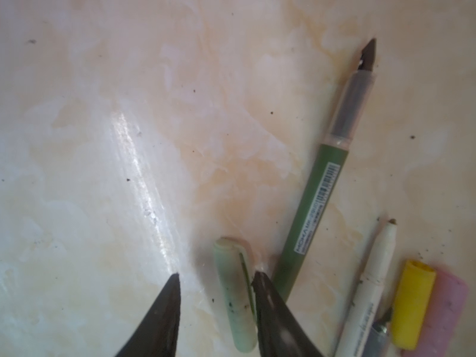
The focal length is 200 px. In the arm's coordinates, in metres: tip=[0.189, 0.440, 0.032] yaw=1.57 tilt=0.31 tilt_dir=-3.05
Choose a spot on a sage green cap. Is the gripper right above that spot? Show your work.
Sage green cap: at (233, 287)
Where the gripper would land: (215, 270)
Gap right in the picture ~ 0.009 m
Gap up in the picture ~ -0.007 m
Picture right, in the arm's axes = (cos(yaw), sin(yaw)) = (cos(1.57), sin(1.57)) = (0.001, 1.000)
Picture up, in the arm's axes = (-sin(yaw), cos(yaw)) = (-1.000, 0.001)
Move = gap right * picture right + gap up * picture up = 0.009 * (0.001, 1.000) + (-0.007) * (-1.000, 0.001) = (0.007, 0.009) m
Goal = tip + move = (0.189, 0.440) + (0.007, 0.009) = (0.196, 0.449) m
Length of the move = sqrt(0.007**2 + 0.009**2) = 0.011 m
Lined up (within 0.02 m)? 0.011 < 0.02, so yes
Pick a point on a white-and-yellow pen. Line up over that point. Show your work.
White-and-yellow pen: at (373, 271)
Where the gripper would land: (215, 270)
Gap right in the picture ~ 0.079 m
Gap up in the picture ~ 0.001 m
Picture right, in the arm's axes = (cos(yaw), sin(yaw)) = (cos(1.57), sin(1.57)) = (0.001, 1.000)
Picture up, in the arm's axes = (-sin(yaw), cos(yaw)) = (-1.000, 0.001)
Move = gap right * picture right + gap up * picture up = 0.079 * (0.001, 1.000) + 0.001 * (-1.000, 0.001) = (-0.001, 0.079) m
Goal = tip + move = (0.189, 0.440) + (-0.001, 0.079) = (0.188, 0.519) m
Length of the move = sqrt((-0.001)**2 + 0.079**2) = 0.079 m
Lined up already (within 0.02 m)? 0.079 >= 0.02, so no
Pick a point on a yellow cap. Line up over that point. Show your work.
Yellow cap: at (410, 303)
Where the gripper would land: (215, 270)
Gap right in the picture ~ 0.098 m
Gap up in the picture ~ -0.014 m
Picture right, in the arm's axes = (cos(yaw), sin(yaw)) = (cos(1.57), sin(1.57)) = (0.001, 1.000)
Picture up, in the arm's axes = (-sin(yaw), cos(yaw)) = (-1.000, 0.001)
Move = gap right * picture right + gap up * picture up = 0.098 * (0.001, 1.000) + (-0.014) * (-1.000, 0.001) = (0.014, 0.098) m
Goal = tip + move = (0.189, 0.440) + (0.014, 0.098) = (0.203, 0.538) m
Length of the move = sqrt(0.014**2 + 0.098**2) = 0.099 m
Lined up already (within 0.02 m)? 0.099 >= 0.02, so no
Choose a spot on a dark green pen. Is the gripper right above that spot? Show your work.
Dark green pen: at (321, 185)
Where the gripper would land: (215, 270)
Gap right in the picture ~ 0.048 m
Gap up in the picture ~ 0.044 m
Picture right, in the arm's axes = (cos(yaw), sin(yaw)) = (cos(1.57), sin(1.57)) = (0.001, 1.000)
Picture up, in the arm's axes = (-sin(yaw), cos(yaw)) = (-1.000, 0.001)
Move = gap right * picture right + gap up * picture up = 0.048 * (0.001, 1.000) + 0.044 * (-1.000, 0.001) = (-0.044, 0.048) m
Goal = tip + move = (0.189, 0.440) + (-0.044, 0.048) = (0.145, 0.488) m
Length of the move = sqrt((-0.044)**2 + 0.048**2) = 0.065 m
Lined up (within 0.02 m)? 0.065 >= 0.02, so no
